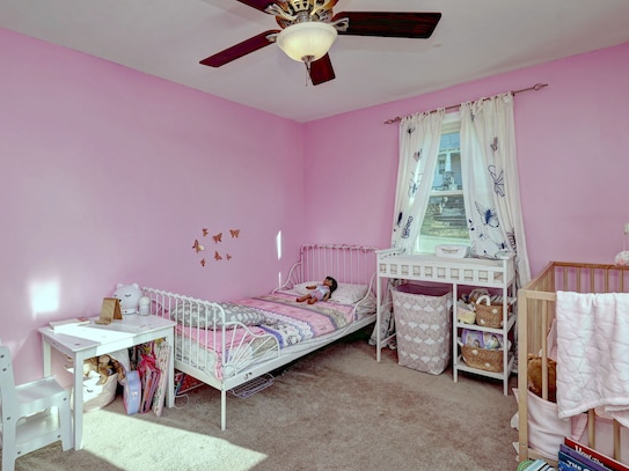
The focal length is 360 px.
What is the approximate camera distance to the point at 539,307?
2377 mm

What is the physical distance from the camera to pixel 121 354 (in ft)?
8.32

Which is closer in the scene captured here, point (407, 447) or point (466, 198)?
point (407, 447)

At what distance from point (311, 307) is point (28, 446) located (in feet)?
7.26

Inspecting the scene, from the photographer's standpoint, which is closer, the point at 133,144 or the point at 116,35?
the point at 116,35

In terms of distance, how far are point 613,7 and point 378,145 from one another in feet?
6.87

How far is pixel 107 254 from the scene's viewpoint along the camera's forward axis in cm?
277

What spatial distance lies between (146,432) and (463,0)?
3173mm

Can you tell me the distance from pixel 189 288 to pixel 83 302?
0.86 m

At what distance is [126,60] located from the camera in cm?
276

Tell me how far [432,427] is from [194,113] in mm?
3181

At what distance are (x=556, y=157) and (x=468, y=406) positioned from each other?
2.05 m

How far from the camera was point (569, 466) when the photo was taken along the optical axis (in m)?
1.55

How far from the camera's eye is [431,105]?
11.5 feet

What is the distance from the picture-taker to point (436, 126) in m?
3.42

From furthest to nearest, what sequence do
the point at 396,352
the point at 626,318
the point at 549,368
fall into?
the point at 396,352
the point at 549,368
the point at 626,318

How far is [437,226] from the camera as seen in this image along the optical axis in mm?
3638

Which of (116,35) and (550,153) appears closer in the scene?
(116,35)

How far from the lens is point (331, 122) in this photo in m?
4.28

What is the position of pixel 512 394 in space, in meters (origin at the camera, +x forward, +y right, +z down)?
(2.71, 1.48, 1.19)

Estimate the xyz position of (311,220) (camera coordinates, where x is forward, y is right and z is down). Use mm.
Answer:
(4536, -45, -190)

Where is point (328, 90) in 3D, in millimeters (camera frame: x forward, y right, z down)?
(3421, 131, -1372)

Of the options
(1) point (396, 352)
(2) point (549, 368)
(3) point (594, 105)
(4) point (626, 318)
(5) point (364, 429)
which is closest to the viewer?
(4) point (626, 318)
